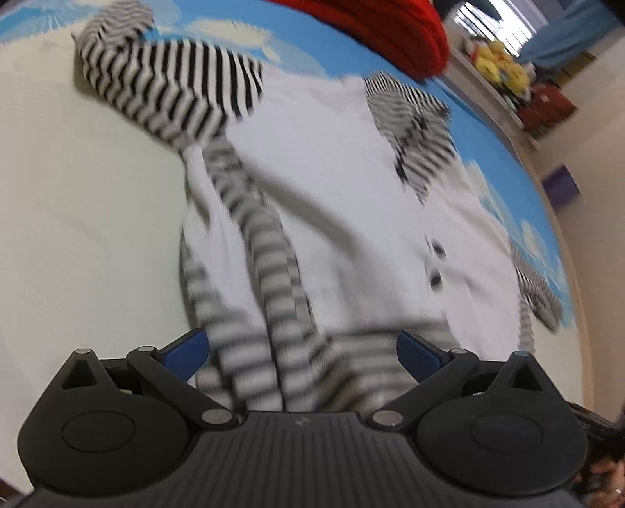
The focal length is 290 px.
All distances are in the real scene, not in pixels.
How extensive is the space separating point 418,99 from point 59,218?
2.331ft

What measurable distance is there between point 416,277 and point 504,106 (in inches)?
59.51

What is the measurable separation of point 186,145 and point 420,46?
0.76 m

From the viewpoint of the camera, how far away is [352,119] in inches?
15.23

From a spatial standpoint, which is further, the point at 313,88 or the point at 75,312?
the point at 313,88

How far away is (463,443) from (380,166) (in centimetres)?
36.3

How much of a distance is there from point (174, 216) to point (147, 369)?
167 mm

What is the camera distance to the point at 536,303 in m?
0.48

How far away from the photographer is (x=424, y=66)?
2.207 ft

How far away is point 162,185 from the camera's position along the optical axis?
0.22 m

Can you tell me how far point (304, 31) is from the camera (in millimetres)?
529

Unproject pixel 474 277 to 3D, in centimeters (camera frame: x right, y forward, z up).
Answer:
(23.4, 35.5, -2.2)

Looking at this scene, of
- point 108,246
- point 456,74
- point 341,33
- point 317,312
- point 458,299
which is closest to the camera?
point 108,246

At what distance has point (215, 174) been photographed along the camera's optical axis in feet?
0.80

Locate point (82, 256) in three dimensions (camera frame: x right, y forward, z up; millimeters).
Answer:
(-162, 168, 3)

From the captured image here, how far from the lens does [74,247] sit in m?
0.17

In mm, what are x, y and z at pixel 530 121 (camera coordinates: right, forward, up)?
(1282, 1135, 793)

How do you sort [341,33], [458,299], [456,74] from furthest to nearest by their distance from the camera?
[456,74]
[341,33]
[458,299]

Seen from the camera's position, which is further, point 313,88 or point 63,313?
point 313,88

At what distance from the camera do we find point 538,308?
0.48 m

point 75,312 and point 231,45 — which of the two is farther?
point 231,45

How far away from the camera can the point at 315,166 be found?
297mm

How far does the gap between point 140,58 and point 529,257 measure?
2.859 feet
